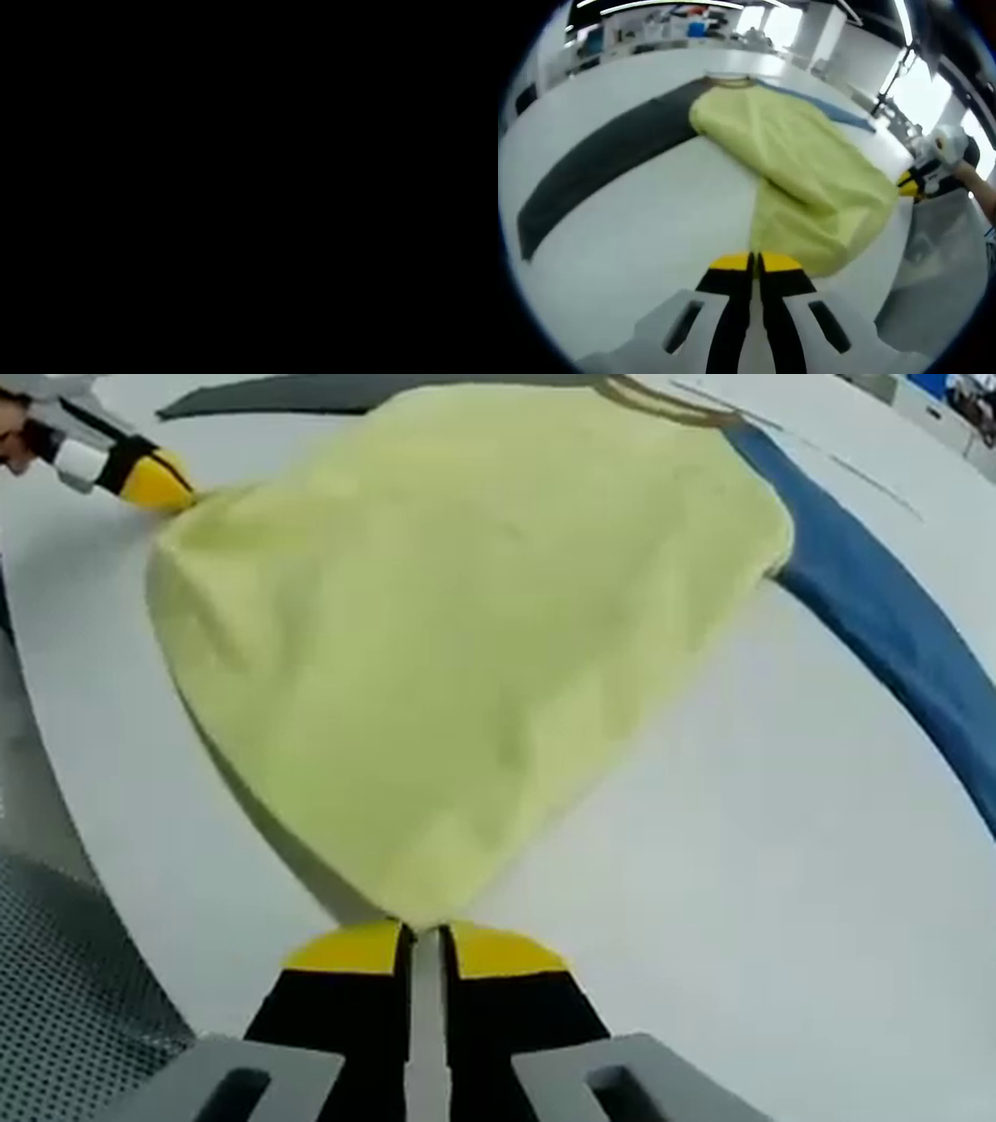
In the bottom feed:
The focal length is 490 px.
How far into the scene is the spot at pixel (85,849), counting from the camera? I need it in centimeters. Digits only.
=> 13.3
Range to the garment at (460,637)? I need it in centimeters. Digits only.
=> 18.2
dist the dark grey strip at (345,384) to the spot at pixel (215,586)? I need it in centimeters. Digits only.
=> 30.3
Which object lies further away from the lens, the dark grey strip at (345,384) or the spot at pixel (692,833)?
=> dark grey strip at (345,384)
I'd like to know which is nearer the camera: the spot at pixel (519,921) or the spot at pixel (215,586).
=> spot at pixel (519,921)
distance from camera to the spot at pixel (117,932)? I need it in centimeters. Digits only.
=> 12.9
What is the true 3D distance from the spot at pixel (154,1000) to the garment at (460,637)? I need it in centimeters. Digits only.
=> 17.5
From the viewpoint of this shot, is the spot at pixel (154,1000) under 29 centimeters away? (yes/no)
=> yes
